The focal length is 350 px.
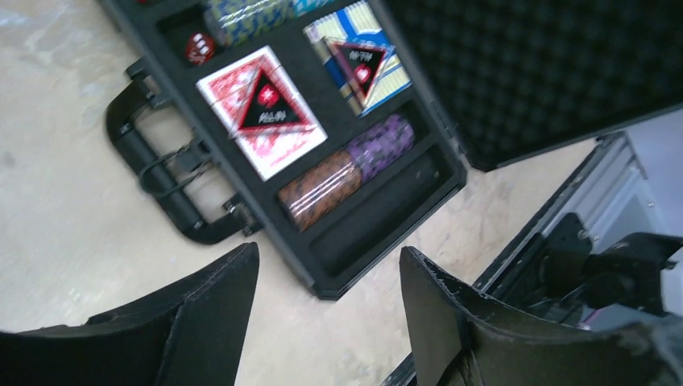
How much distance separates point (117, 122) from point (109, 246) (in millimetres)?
100

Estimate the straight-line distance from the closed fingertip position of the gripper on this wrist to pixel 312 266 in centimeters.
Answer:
15.5

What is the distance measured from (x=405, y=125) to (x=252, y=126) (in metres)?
0.140

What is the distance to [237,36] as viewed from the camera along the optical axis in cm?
27.5

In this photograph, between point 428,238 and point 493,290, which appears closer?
point 428,238

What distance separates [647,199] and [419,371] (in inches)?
27.74

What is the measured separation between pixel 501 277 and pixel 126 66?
476 millimetres

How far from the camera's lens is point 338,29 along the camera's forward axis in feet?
1.014

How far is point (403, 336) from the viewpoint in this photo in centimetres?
39.1

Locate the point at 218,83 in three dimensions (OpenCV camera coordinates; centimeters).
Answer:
(-9.9, -8.6, 26.8)

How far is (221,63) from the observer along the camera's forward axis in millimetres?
274

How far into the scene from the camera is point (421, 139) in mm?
360

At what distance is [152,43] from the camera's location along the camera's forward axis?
25.6 cm

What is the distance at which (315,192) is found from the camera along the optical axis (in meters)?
0.285

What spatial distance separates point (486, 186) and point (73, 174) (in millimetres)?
441

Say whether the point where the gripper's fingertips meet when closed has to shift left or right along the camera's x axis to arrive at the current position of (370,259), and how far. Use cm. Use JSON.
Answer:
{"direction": "right", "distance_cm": 3.0}

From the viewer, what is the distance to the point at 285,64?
29.6 centimetres

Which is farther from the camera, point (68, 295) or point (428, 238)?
point (428, 238)

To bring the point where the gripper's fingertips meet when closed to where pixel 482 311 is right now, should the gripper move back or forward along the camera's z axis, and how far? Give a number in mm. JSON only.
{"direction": "back", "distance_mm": 70}

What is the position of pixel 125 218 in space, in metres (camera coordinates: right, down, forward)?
(-0.184, 0.020, 0.287)

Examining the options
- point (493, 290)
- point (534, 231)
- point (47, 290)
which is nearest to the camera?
point (47, 290)

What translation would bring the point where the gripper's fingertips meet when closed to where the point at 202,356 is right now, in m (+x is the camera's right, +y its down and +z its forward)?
(-0.030, 0.018, -0.059)

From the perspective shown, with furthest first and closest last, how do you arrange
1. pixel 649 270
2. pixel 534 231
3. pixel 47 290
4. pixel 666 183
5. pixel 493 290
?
pixel 666 183 > pixel 534 231 > pixel 493 290 > pixel 649 270 > pixel 47 290

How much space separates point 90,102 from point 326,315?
0.285 meters

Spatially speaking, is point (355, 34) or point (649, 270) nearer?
point (355, 34)

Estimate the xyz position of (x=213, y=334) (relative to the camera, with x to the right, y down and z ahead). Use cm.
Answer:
(-3.7, 3.9, 9.6)

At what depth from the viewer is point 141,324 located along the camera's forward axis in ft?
0.220
